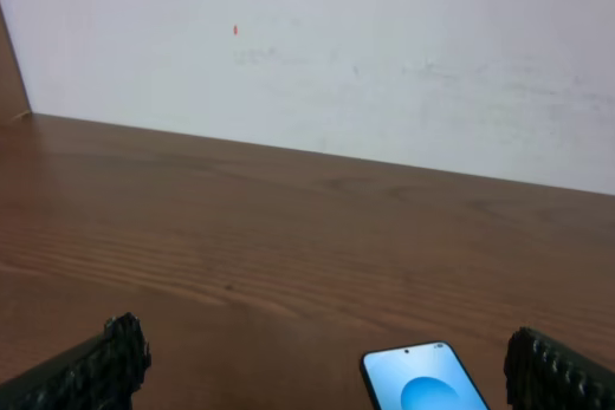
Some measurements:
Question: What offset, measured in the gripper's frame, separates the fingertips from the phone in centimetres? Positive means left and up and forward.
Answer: (-6.6, -15.2, 11.3)

